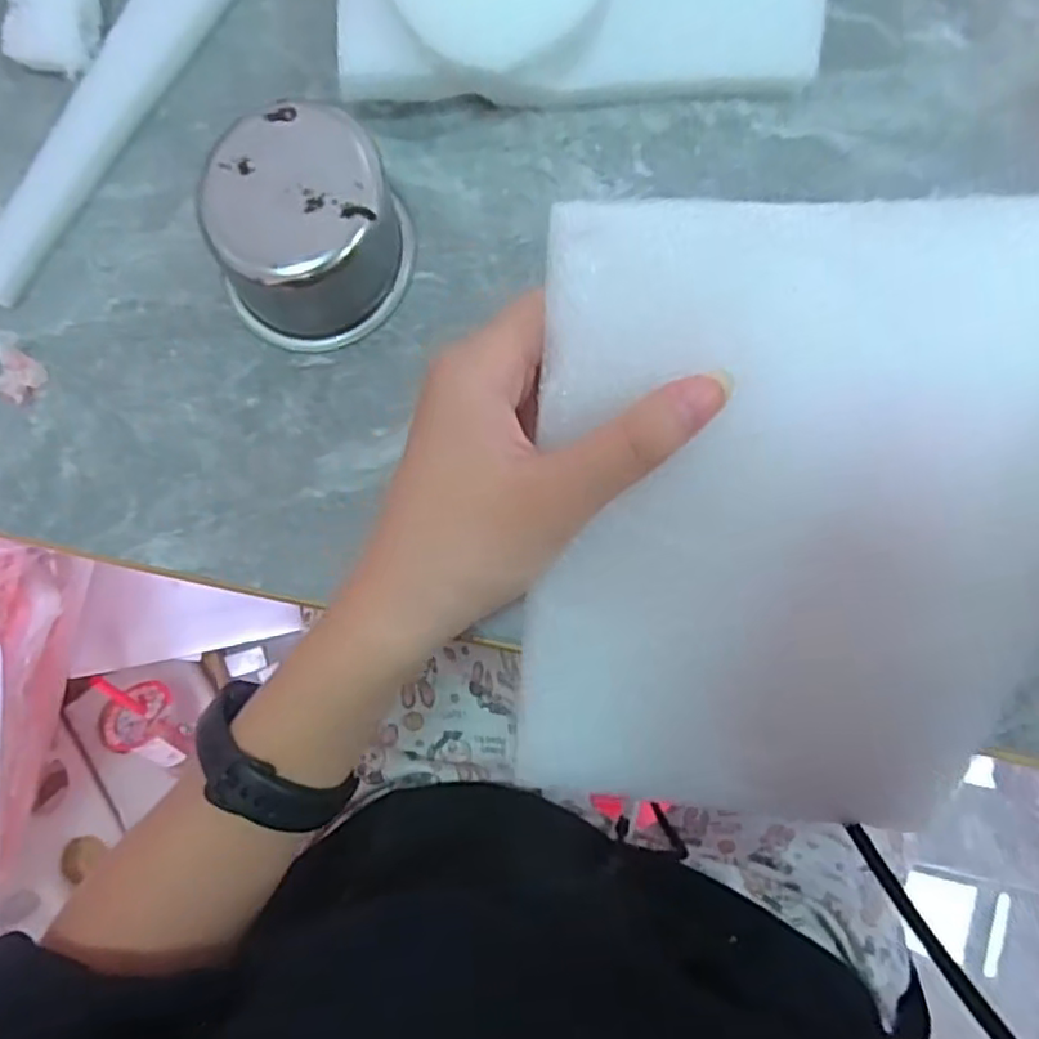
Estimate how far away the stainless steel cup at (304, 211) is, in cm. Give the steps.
Edges: (251, 114), (356, 340)
True size ≈ 9.4 cm
Apparent size = sqrt((356 - 251)^2 + (340 - 114)^2) = 249 px
Focal length ≈ 820 px
Distance from the camera = focal length * true size / apparent size = 820 * 9.4 / 249 = 31.0 cm
